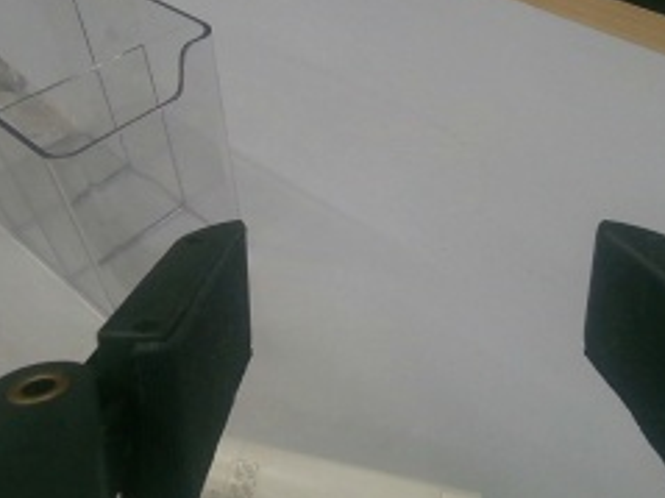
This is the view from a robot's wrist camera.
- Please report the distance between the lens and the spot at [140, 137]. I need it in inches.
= 7.1
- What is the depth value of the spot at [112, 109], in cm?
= 21.8
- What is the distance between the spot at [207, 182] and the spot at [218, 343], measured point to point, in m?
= 0.138
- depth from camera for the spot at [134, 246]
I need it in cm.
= 20.3
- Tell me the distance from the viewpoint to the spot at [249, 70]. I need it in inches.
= 13.9
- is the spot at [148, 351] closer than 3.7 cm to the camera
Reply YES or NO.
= NO
